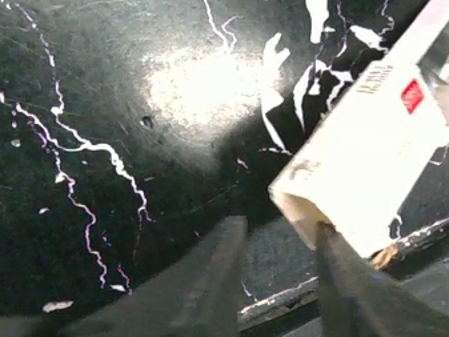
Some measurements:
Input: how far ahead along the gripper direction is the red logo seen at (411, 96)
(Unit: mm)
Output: 29 mm
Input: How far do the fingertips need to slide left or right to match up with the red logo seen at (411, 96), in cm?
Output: right by 3.7 cm
